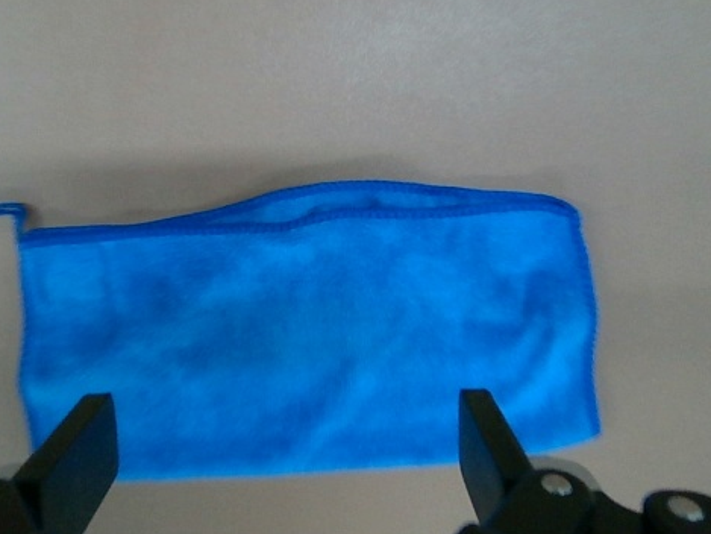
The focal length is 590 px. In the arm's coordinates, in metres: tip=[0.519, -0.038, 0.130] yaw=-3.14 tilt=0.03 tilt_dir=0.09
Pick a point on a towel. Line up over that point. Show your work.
Towel: pixel (300, 329)
Going straight down, the gripper lands at: (309, 275)
Error right in the image ≈ -0.005 m
Error up in the image ≈ -0.029 m
Image right, in the arm's axes = (cos(yaw), sin(yaw)) = (cos(-3.14), sin(-3.14)) = (-1.000, -0.002)
Image up, in the arm's axes = (-sin(yaw), cos(yaw)) = (0.002, -1.000)
Move = error right * image right + error up * image up = -0.005 * (-1.000, -0.002) + (-0.029) * (0.002, -1.000) = (0.005, 0.029) m
Goal = tip + move = (0.519, -0.038) + (0.005, 0.029) = (0.524, -0.009) m
Length of the move = sqrt(0.005^2 + 0.029^2) = 0.029 m
Lined up before the move (within 0.02 m)? 0.029 >= 0.02, so no
